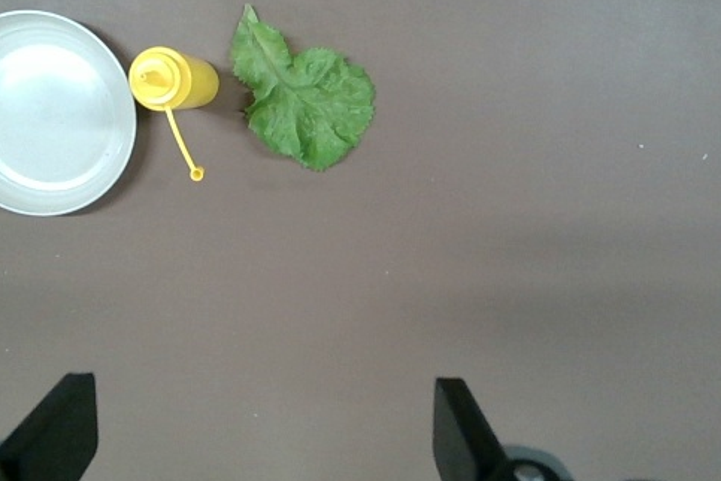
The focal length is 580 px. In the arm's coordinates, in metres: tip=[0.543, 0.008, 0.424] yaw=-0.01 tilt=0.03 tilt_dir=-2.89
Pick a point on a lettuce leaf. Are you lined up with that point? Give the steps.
Lettuce leaf: at (308, 105)
Going straight down, the gripper lands at: (307, 186)
Offset right in the picture ≈ 0.003 m
Offset up in the picture ≈ 0.082 m
Picture right, in the arm's axes = (cos(yaw), sin(yaw)) = (cos(-0.01), sin(-0.01)) = (1.000, -0.010)
Picture up, in the arm's axes = (-sin(yaw), cos(yaw)) = (0.010, 1.000)
Move = offset right · picture right + offset up · picture up = 0.003 · (1.000, -0.010) + 0.082 · (0.010, 1.000) = (0.004, 0.082) m
Goal = tip + move = (0.543, 0.008) + (0.004, 0.082) = (0.547, 0.090) m
Distance to move = √(0.004² + 0.082²) = 0.082 m
Lined up (within 0.02 m)? 0.082 ≥ 0.02, so no
